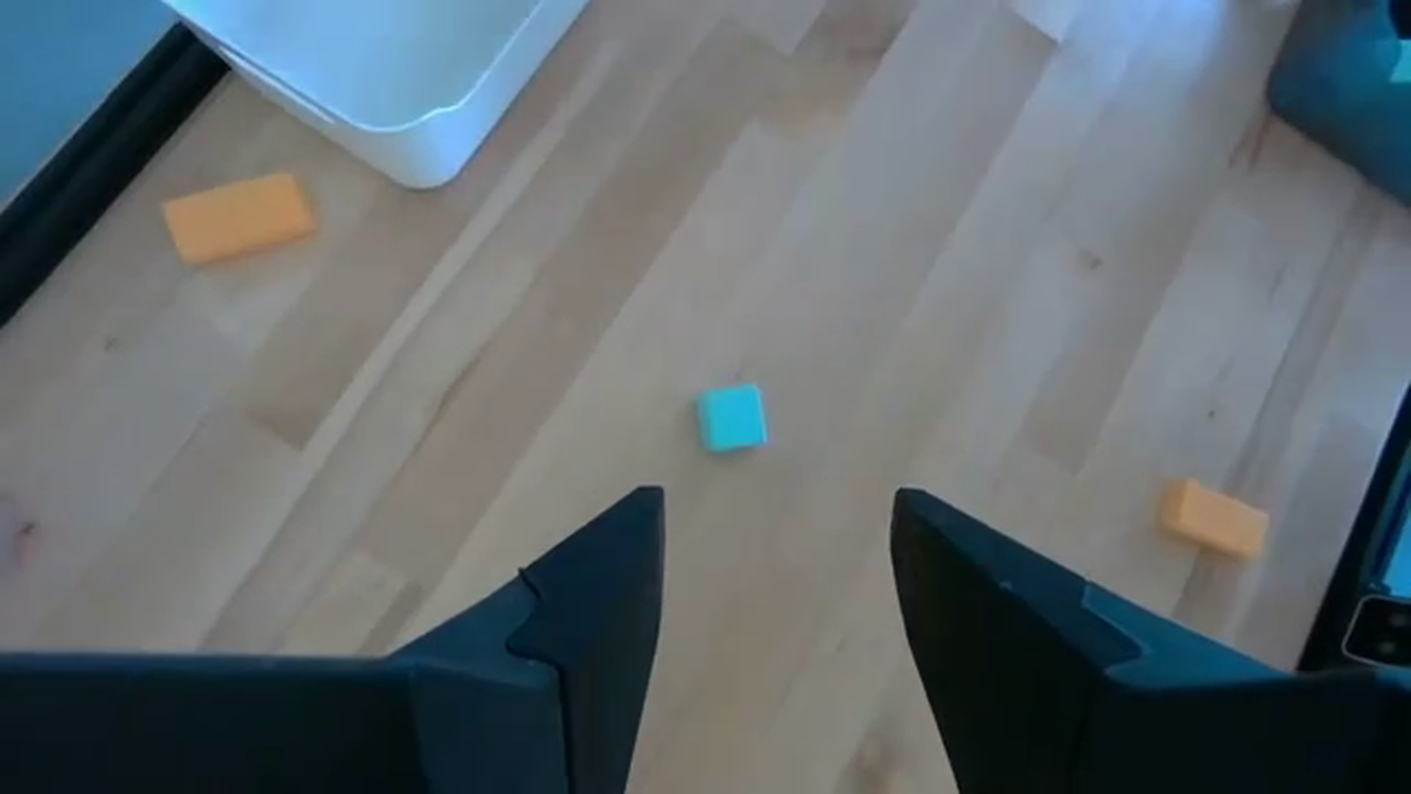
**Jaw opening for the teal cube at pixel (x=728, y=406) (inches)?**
1.3 inches.

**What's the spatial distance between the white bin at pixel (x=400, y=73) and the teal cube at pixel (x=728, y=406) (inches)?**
10.2 inches.

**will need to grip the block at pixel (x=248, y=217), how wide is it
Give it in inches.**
1.3 inches.

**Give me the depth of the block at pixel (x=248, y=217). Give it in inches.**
14.2 inches.

